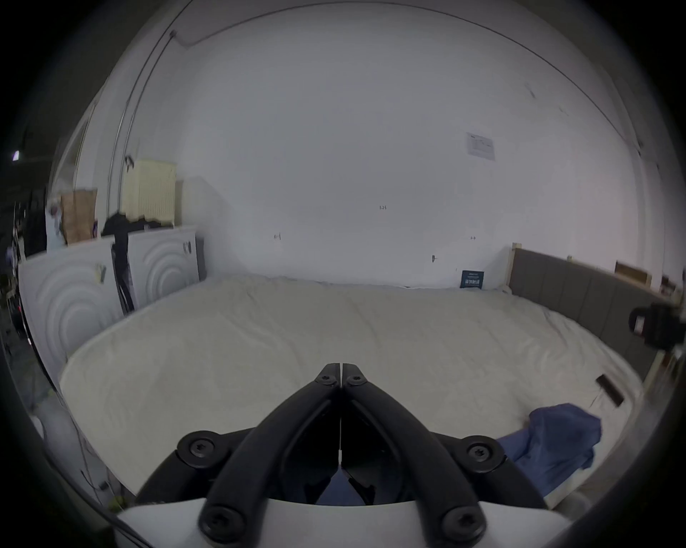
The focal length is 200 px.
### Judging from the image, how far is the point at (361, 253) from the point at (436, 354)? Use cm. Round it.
80 centimetres.

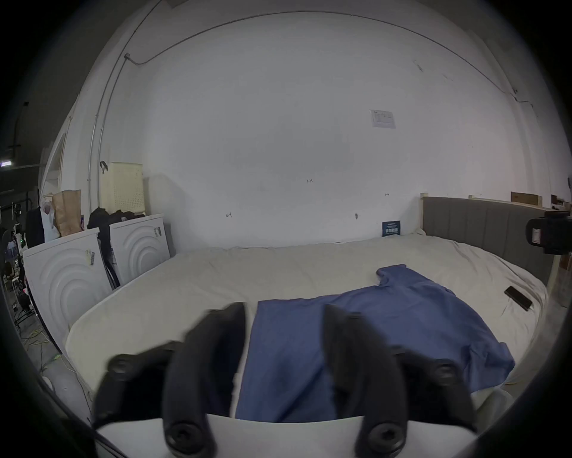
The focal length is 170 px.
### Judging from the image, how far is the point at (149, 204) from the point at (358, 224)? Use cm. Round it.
192 centimetres.

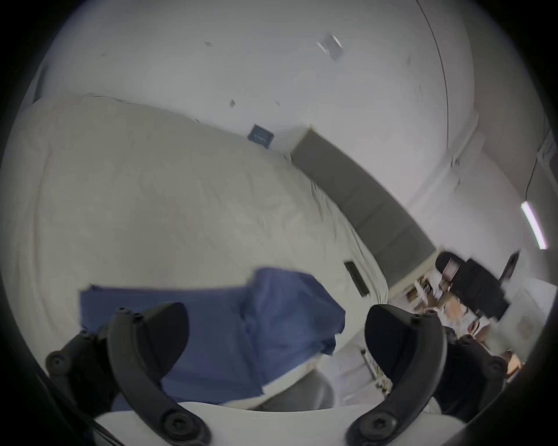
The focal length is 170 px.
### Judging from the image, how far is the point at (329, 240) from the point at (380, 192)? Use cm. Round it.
37 centimetres.

